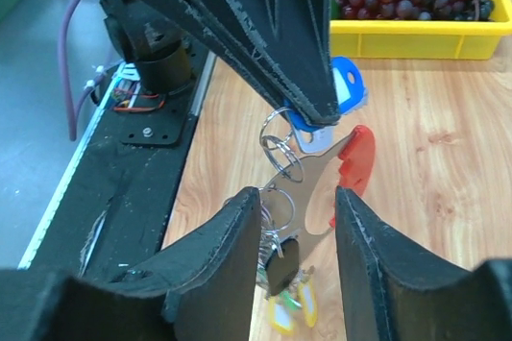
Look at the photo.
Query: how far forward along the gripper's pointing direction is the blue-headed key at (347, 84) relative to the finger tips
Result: 0.051 meters forward.
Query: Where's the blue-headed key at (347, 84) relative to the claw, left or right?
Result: My answer: right.
